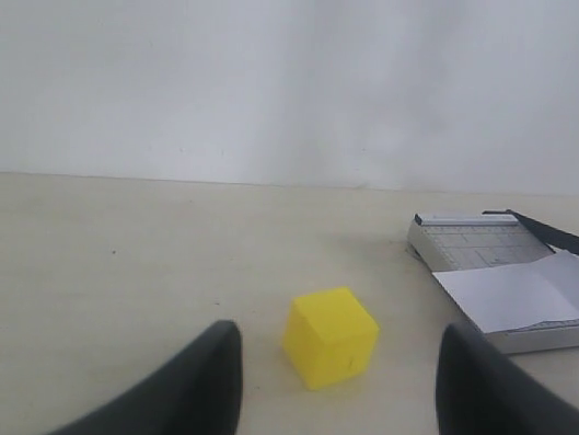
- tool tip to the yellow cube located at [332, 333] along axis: 11.7 inches.
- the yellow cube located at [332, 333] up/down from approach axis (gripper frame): 6.6 inches down.
